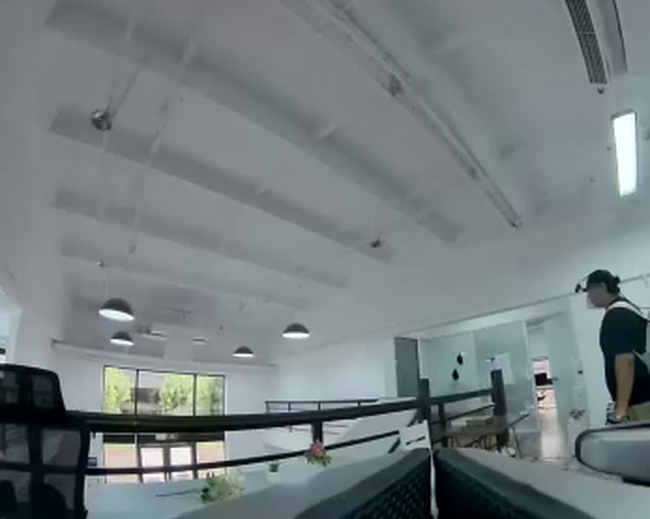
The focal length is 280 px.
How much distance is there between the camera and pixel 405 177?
3577 millimetres

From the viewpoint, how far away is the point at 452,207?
3.973m

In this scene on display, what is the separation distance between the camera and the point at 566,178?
2.732m

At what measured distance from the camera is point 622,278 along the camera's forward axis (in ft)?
7.461

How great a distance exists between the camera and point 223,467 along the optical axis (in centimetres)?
122.4

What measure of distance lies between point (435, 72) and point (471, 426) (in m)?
3.106

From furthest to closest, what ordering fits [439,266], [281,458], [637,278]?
1. [439,266]
2. [637,278]
3. [281,458]

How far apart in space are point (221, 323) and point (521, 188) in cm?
741.7

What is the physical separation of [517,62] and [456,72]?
0.528 metres

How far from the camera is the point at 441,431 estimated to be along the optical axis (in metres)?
2.137

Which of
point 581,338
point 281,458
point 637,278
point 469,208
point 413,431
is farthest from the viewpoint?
point 469,208

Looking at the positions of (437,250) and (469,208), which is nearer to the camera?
(469,208)

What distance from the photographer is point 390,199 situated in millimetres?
3808

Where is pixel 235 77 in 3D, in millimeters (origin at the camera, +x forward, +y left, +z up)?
(2561, 899, 1648)

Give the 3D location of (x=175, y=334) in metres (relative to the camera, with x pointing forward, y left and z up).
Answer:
(6.697, 3.617, -1.621)

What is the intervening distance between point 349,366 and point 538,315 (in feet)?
13.653

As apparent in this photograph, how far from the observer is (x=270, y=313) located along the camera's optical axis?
764.5cm

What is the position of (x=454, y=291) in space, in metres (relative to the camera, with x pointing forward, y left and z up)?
(4.438, -2.161, -0.507)

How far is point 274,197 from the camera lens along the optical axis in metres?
4.330

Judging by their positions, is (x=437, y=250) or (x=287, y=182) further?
(x=437, y=250)

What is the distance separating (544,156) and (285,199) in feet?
11.405

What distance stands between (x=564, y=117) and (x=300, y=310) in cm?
691.0

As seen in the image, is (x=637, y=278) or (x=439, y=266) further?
(x=439, y=266)
